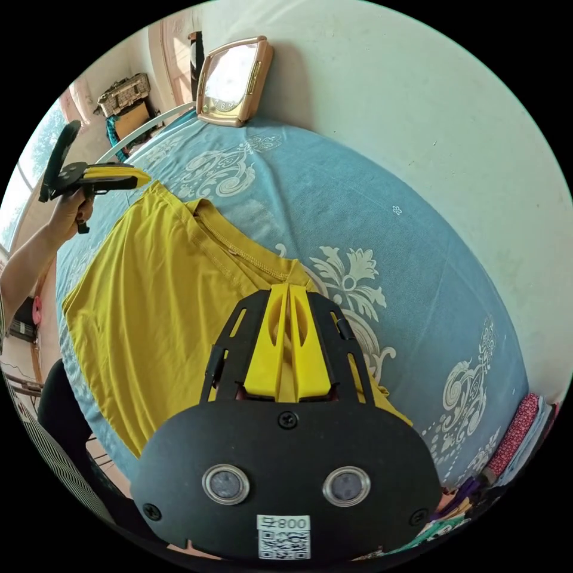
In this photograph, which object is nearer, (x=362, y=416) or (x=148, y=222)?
(x=362, y=416)

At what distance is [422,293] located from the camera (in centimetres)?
26.9

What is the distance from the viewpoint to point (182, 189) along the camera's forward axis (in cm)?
33.9

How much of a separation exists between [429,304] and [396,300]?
0.283 feet

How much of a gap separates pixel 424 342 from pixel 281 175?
1.548ft

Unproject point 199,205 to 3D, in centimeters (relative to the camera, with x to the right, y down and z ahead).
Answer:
(-19.4, -18.3, 30.2)

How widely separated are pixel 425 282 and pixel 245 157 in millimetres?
544

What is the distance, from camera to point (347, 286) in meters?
0.27

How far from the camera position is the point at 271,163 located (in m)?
0.36

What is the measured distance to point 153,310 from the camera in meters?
0.24

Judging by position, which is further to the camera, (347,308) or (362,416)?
(347,308)

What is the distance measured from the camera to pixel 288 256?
0.28 metres

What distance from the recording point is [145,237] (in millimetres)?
277

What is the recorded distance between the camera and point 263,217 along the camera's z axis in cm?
30.7

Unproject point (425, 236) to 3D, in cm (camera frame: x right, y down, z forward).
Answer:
(32.4, -13.0, 30.5)

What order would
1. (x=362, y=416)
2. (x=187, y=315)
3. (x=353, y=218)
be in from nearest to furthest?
1. (x=362, y=416)
2. (x=187, y=315)
3. (x=353, y=218)

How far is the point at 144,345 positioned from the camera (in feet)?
0.73

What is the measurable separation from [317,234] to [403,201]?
27.2 cm

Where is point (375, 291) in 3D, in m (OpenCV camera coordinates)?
(0.150, 0.001, 0.270)

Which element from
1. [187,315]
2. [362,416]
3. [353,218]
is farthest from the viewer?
[353,218]

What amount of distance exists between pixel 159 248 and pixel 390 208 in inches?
20.24

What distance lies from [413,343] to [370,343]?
0.09 meters

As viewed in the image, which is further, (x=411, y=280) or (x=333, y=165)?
(x=333, y=165)
